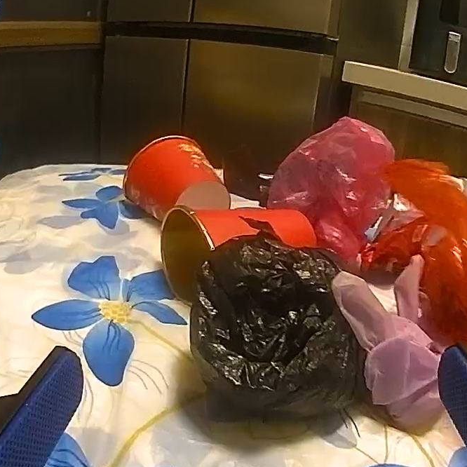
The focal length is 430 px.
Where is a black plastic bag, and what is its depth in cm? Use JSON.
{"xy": [273, 347], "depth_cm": 16.6}
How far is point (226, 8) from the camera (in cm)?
92.3
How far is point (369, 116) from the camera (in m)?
0.977
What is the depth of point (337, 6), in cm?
83.7
